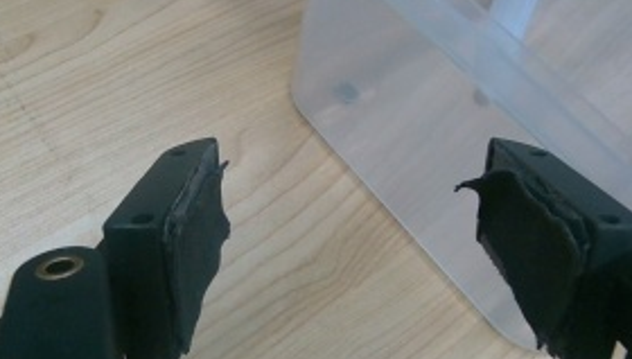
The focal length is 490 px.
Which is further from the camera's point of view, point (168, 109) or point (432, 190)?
point (168, 109)

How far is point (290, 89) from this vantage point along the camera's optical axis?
0.238 meters

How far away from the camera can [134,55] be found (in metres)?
0.232

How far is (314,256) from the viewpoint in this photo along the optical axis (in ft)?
0.652

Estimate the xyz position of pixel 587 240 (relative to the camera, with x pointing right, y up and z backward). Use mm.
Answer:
(42, -9, -75)

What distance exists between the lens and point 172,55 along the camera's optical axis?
9.28 inches

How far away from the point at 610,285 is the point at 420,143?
10.3 centimetres

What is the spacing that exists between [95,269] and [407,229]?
0.155m

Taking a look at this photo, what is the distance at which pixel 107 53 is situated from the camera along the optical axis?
0.230m

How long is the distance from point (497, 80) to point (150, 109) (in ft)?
0.497

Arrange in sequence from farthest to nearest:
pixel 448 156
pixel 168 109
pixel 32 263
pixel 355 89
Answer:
pixel 168 109
pixel 355 89
pixel 448 156
pixel 32 263

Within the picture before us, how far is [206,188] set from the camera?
0.094 m

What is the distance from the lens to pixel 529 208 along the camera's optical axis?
3.47 inches

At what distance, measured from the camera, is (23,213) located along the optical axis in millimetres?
186

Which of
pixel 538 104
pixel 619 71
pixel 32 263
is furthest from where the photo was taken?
pixel 619 71

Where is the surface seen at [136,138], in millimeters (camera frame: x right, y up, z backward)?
(-77, 17, -211)

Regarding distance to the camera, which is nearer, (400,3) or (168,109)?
(400,3)

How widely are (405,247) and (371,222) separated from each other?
1.8cm

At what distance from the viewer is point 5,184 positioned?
0.625 ft

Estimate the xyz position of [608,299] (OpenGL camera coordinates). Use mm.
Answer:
(46, -19, -76)

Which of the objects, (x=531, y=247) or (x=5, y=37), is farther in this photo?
(x=5, y=37)

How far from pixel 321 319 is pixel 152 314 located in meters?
0.117

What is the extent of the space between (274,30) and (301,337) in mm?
156
